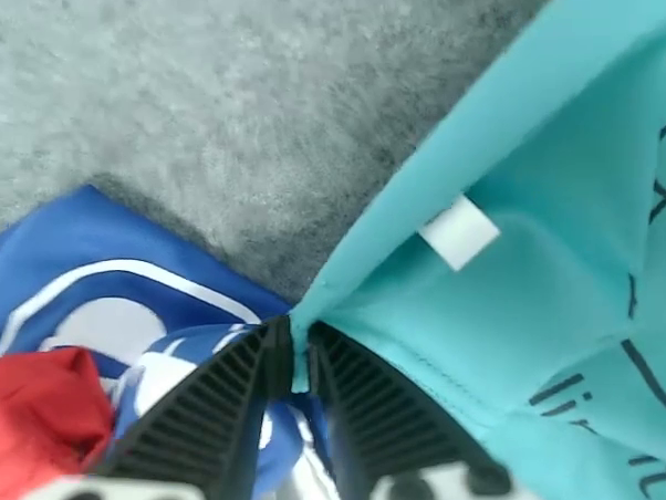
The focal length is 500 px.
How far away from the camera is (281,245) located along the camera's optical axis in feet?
0.624

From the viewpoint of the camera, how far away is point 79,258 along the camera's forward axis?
186mm

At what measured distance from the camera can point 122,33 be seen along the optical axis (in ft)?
0.648

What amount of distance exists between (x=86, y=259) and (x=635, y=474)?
0.200m

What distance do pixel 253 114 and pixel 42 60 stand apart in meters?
0.098

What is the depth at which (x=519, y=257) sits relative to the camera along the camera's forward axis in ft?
0.501

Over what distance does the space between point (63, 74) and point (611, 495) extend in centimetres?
25.3

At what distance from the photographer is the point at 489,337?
15.6 cm

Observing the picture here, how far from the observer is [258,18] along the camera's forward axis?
0.604 ft

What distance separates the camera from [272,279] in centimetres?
19.2

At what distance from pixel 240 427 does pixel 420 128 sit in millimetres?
122

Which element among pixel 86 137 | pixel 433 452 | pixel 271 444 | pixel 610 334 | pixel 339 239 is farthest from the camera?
pixel 86 137

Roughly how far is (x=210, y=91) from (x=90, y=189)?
0.062m

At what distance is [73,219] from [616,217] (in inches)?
7.31

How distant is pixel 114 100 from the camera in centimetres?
20.2

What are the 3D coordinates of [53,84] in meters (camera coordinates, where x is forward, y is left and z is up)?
(0.208, 0.117, 0.069)

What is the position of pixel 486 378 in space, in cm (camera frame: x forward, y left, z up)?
(15.8, -4.8, -4.0)

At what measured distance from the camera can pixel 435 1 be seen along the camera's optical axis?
0.557ft

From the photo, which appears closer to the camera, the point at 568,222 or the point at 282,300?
the point at 568,222

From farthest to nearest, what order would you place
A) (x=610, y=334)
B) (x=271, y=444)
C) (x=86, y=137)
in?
1. (x=86, y=137)
2. (x=610, y=334)
3. (x=271, y=444)

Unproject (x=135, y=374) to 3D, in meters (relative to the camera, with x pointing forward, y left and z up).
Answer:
(0.140, 0.055, -0.035)

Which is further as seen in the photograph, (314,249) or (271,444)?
(314,249)

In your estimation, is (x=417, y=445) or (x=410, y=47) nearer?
(x=417, y=445)
